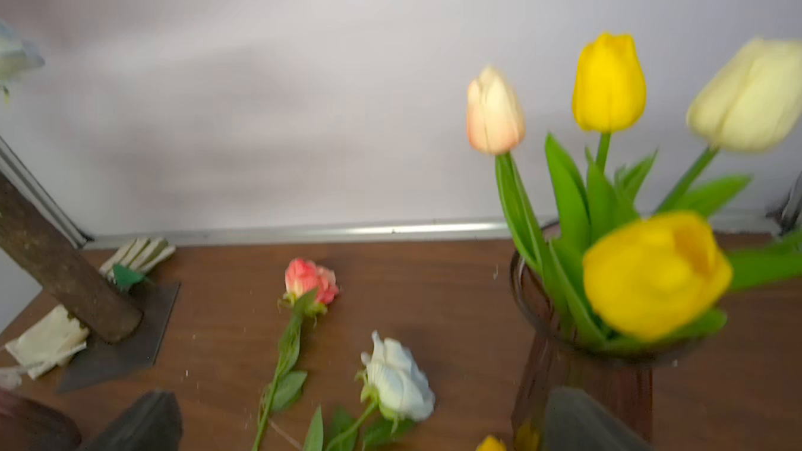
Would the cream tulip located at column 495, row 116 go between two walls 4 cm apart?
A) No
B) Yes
B)
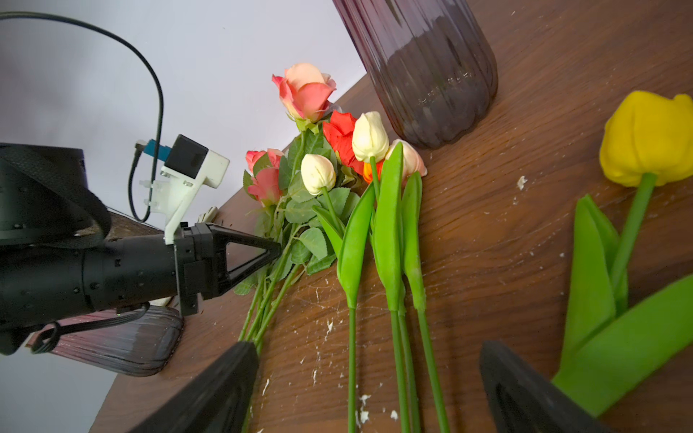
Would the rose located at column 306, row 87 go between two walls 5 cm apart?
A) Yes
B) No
B)
